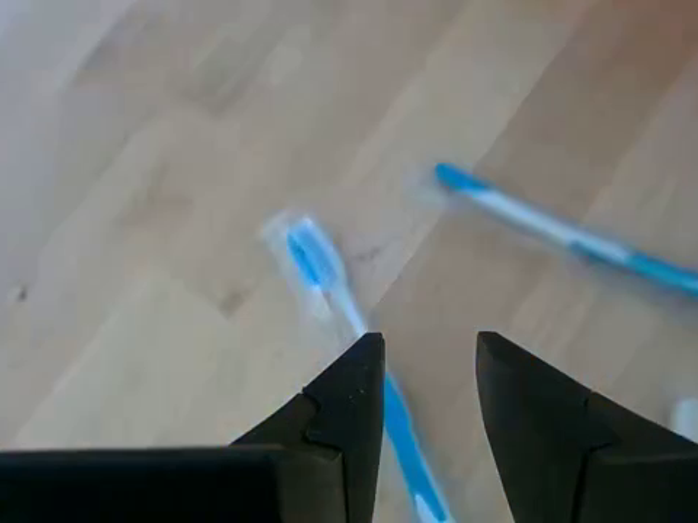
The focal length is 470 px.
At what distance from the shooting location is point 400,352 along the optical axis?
18.6 centimetres

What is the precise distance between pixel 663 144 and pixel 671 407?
104mm

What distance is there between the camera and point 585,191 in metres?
0.185

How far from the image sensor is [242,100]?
0.716ft

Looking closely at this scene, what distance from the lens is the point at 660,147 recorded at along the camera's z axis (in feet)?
0.599

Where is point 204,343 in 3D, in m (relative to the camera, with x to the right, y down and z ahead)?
(-0.060, 0.034, 0.200)

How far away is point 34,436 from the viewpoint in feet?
0.671

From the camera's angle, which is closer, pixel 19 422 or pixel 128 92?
pixel 19 422

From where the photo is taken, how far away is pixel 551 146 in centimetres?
19.1

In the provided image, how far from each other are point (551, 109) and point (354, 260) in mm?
105

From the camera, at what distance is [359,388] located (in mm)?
76

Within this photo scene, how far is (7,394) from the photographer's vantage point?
21.0 cm

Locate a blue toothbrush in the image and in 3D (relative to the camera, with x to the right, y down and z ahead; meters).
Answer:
[351,313], at (0.001, 0.021, 0.190)

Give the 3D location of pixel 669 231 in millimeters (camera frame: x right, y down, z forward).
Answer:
(127, -12, 176)

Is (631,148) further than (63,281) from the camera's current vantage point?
No

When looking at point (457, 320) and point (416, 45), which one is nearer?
point (457, 320)

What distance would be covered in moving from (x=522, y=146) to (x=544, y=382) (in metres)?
0.142

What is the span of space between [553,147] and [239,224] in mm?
137
